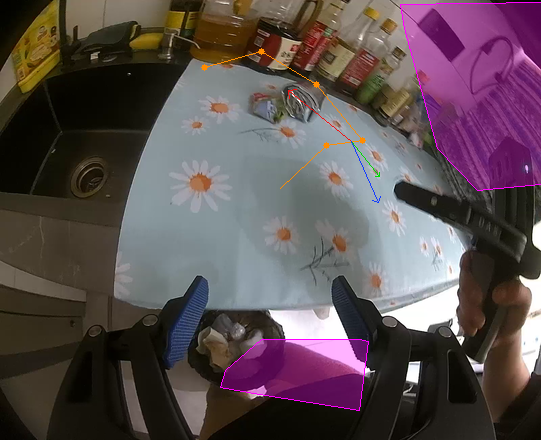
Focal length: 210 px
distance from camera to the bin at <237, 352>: 51 cm
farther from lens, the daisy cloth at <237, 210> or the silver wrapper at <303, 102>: the silver wrapper
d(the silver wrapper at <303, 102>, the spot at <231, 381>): 63 cm
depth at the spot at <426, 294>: 31 cm
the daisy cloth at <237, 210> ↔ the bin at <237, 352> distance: 48 cm
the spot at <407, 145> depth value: 48 cm
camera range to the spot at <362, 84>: 41 cm
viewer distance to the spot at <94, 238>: 15 cm
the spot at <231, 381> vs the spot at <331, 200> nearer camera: the spot at <331, 200>
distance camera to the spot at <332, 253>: 24 cm
